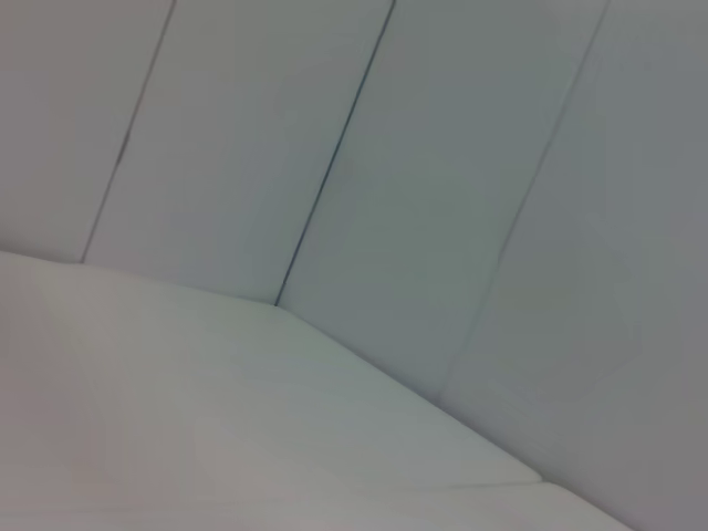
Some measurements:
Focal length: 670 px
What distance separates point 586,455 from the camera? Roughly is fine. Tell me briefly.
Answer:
In this image, the depth of point 586,455 is roughly 85 centimetres.
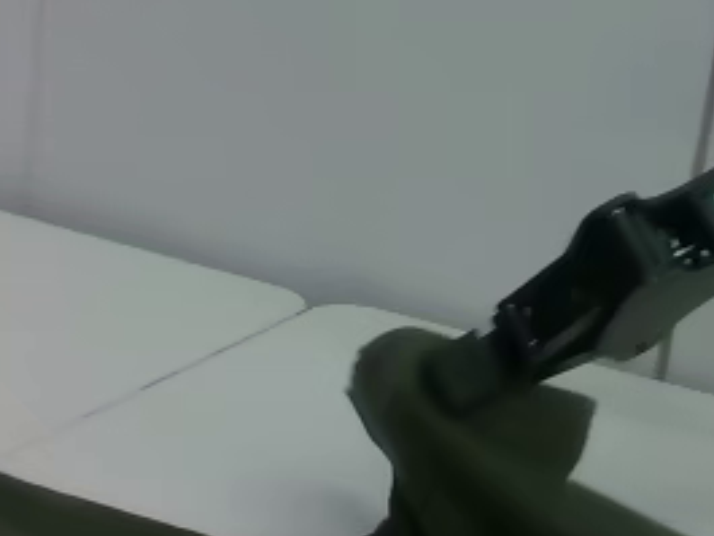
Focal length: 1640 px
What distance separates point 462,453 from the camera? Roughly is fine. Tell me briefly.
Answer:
In this image, the depth of point 462,453 is roughly 50 centimetres.
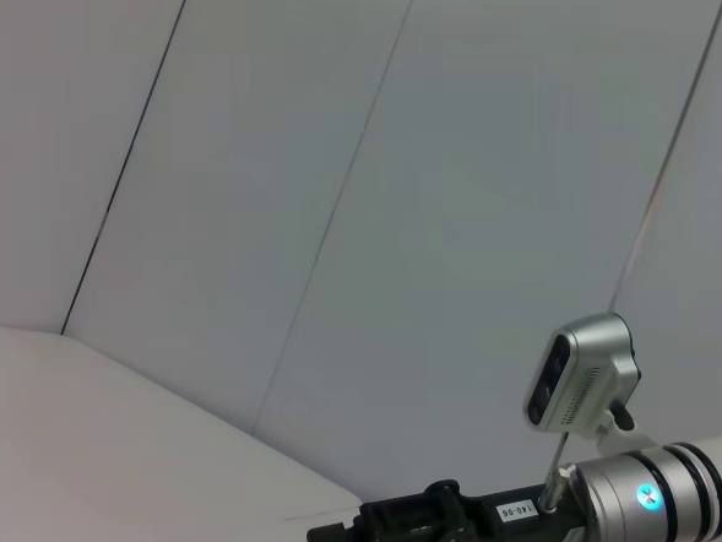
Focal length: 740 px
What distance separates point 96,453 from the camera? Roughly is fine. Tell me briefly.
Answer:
In this image, the depth of point 96,453 is roughly 71 centimetres.
